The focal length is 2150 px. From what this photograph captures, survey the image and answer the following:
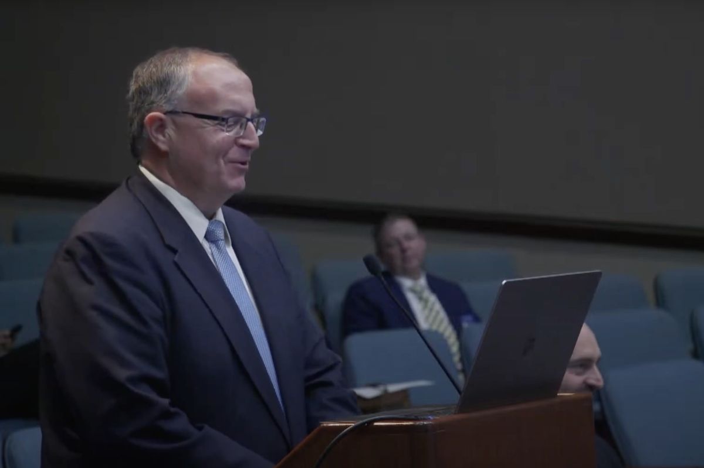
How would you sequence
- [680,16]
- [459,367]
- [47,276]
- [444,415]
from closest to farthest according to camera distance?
[444,415]
[47,276]
[459,367]
[680,16]

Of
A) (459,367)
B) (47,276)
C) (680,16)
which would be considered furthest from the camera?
(680,16)

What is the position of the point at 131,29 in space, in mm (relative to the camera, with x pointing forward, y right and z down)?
(11630, -1193, -1109)

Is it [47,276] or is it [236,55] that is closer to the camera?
[47,276]

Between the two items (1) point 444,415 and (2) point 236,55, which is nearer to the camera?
(1) point 444,415

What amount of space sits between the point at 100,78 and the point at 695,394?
20.7 ft

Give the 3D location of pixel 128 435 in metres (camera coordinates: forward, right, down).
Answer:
(3.27, -0.34, 0.31)

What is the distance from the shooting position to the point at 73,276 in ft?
11.2

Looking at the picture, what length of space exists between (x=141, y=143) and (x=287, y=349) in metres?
0.45

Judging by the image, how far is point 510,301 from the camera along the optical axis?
118 inches

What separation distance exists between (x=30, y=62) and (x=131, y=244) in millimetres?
8565

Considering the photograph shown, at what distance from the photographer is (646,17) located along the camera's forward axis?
10.3m

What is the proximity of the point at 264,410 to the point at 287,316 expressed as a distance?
1.04ft

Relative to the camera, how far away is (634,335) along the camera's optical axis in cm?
718

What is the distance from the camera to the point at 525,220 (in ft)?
35.5

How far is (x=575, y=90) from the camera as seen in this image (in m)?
10.6

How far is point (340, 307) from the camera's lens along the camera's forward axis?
8.51 metres

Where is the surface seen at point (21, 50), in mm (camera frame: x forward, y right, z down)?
(11910, -1833, -1018)

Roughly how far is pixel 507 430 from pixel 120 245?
759 millimetres

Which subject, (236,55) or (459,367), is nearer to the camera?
(459,367)

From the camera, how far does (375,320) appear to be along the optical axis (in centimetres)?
814

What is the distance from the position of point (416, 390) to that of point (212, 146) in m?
2.95

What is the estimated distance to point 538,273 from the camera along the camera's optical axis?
35.4ft
